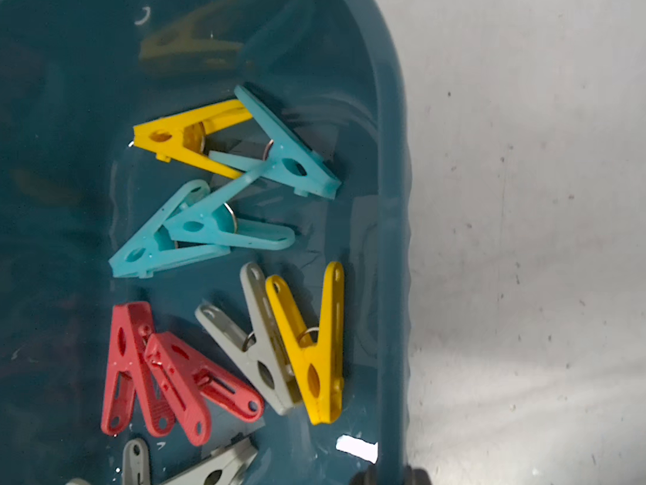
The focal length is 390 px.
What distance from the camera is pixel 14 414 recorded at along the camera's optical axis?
0.17 m

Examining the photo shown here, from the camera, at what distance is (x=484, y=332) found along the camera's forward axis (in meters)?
0.15

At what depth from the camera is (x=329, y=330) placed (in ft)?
0.47

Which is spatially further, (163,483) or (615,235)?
(163,483)

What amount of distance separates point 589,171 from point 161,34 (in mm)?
167

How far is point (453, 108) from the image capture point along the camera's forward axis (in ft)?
0.54

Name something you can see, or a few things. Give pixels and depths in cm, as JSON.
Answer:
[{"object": "storage box", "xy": [24, 128], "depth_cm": 17.0}, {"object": "shallow dark teal box", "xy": [13, 219], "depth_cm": 17.3}]

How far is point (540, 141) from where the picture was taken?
15.1cm

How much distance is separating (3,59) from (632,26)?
0.749 feet

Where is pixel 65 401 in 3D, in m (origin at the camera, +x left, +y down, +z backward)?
(0.104, 0.062, -0.183)

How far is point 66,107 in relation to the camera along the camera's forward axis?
0.575 feet

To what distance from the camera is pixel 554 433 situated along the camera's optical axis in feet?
0.47

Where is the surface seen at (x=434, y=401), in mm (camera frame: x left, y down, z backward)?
(-47, 63, -157)

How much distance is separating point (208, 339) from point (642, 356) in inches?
6.95

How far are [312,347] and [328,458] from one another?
0.04 metres

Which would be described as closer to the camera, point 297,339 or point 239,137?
point 297,339

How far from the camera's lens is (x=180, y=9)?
14.3 cm
